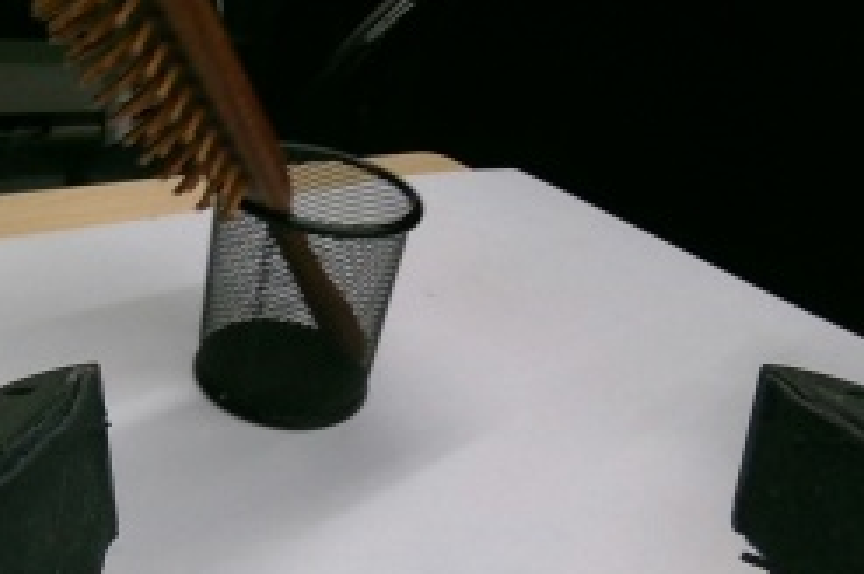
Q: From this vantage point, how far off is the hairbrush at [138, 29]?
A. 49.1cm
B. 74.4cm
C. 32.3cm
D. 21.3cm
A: D. 21.3cm
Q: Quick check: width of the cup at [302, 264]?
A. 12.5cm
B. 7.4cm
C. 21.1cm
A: B. 7.4cm
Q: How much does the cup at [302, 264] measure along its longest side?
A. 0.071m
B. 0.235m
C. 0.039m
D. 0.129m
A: D. 0.129m
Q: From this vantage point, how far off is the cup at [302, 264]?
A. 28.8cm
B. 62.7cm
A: A. 28.8cm
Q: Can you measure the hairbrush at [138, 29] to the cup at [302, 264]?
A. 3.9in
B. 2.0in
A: A. 3.9in
